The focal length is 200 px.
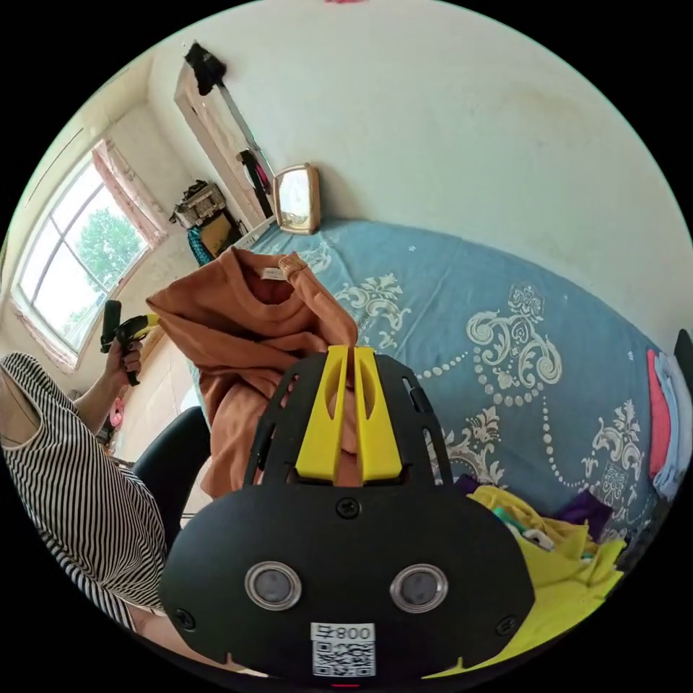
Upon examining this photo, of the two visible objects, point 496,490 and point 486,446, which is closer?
point 496,490

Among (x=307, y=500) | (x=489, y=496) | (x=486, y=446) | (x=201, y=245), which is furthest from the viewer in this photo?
(x=201, y=245)

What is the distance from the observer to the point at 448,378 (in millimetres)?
363

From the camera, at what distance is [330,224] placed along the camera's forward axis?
0.853 m

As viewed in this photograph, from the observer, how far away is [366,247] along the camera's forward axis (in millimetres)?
663

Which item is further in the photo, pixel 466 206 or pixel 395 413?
pixel 466 206

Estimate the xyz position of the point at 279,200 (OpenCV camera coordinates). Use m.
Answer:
(-0.395, -0.850, 0.916)

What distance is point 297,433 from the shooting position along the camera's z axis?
6.8 centimetres

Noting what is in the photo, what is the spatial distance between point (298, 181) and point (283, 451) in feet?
3.638

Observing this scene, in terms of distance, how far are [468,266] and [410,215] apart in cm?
31.9

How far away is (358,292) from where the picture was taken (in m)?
0.557

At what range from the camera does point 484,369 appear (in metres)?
0.346

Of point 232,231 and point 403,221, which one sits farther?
point 232,231

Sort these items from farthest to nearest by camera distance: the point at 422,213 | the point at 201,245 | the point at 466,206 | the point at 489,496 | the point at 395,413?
the point at 201,245 → the point at 422,213 → the point at 466,206 → the point at 489,496 → the point at 395,413

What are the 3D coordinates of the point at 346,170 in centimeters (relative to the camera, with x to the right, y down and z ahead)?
(-1.2, -71.2, 61.2)

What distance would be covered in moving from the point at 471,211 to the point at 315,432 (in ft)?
2.332

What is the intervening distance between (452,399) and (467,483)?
0.151 m

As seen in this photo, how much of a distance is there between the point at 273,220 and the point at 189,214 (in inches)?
50.91

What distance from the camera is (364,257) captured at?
63.4cm

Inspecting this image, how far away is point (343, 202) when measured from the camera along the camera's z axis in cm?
77.6

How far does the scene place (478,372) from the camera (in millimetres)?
348

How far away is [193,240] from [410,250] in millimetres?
2398

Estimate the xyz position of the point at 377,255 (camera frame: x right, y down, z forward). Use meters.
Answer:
(0.089, -0.317, 0.620)
